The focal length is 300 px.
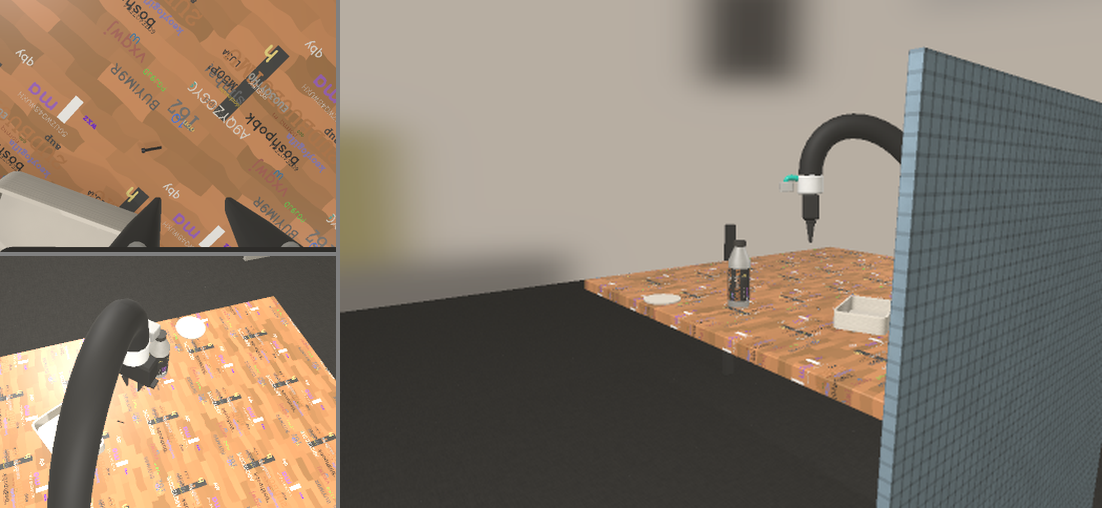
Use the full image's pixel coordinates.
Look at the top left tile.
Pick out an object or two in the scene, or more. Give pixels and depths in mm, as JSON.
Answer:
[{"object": "tray", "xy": [34, 222], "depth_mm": 296}, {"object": "bolt", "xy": [150, 149], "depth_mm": 277}]

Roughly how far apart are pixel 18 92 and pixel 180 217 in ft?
0.63

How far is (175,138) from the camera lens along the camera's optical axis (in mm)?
278

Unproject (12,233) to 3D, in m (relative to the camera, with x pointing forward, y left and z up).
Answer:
(0.299, 0.151, -0.104)

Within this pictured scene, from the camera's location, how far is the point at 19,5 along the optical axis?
0.833 feet

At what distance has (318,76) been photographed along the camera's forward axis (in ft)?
0.87

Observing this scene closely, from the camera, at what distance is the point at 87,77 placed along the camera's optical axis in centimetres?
26.7

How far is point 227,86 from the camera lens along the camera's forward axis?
0.876 ft

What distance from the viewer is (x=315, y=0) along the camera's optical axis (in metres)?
0.25

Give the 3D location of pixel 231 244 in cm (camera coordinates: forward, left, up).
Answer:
(30.1, -6.1, -11.5)

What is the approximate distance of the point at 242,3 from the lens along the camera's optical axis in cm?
25.1

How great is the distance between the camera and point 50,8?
0.25m

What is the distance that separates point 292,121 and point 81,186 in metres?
0.21

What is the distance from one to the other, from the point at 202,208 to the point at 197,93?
11.1cm
